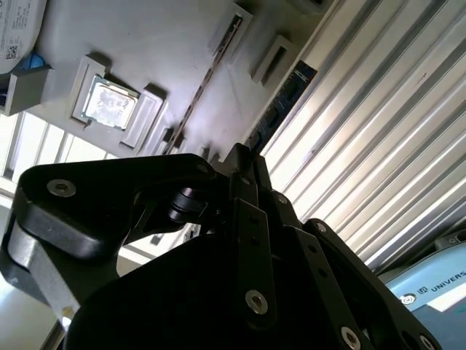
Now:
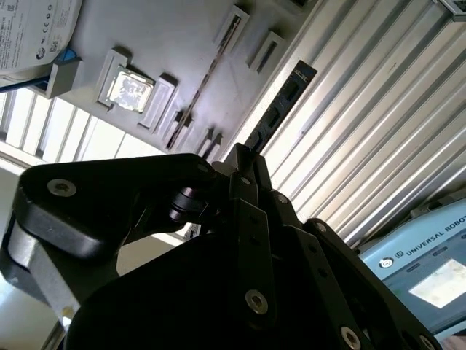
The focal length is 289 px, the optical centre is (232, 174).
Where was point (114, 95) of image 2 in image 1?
[91, 110]
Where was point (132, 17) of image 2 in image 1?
[110, 17]
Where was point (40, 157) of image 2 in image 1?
[9, 178]
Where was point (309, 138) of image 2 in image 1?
[321, 159]
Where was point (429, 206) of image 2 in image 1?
[457, 237]
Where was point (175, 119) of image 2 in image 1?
[164, 138]
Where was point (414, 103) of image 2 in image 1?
[445, 119]
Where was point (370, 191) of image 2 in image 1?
[388, 217]
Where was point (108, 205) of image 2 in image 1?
on the gripper
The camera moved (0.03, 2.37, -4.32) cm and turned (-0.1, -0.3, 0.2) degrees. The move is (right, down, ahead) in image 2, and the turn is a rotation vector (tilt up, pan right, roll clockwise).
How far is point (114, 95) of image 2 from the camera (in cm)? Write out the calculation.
In image 1: (91, 110)
Lens distortion: small
With the camera's turn undone = (91, 110) rotated by (0.1, 0.3, -0.2) degrees = (93, 110)
Parallax in x = 93 - 114 = -21 px
Pixels from centre = 93 - 232 = -139 px
Depth = (focal length × move right - pixels from centre × move ahead) / parallax = (289 × 0.03 - (-139) × (-4.32)) / (-21) = (8.67 - 600.48) / (-21) = -591.81 / (-21) = 28.2 cm
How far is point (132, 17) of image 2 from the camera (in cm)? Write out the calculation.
In image 1: (110, 17)
Lens distortion: small
With the camera's turn undone = (110, 17) rotated by (0.1, 0.3, -0.2) degrees = (111, 17)
Parallax in x = 111 - 132 = -21 px
Pixels from centre = 111 - 232 = -121 px
Depth = (focal length × move right - pixels from centre × move ahead) / parallax = (289 × 0.03 - (-121) × (-4.32)) / (-21) = (8.67 - 522.72) / (-21) = -514.05 / (-21) = 24.5 cm
